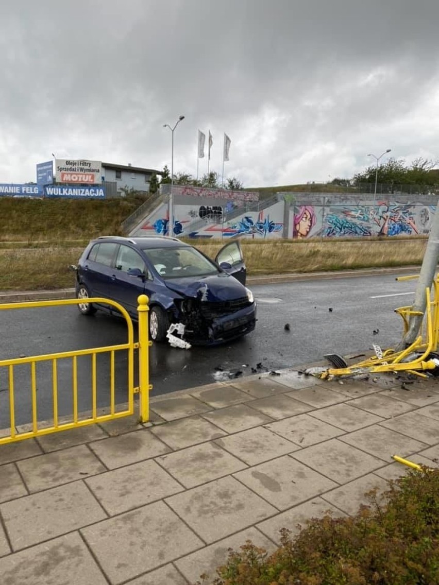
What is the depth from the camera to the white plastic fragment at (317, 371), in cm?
594.5
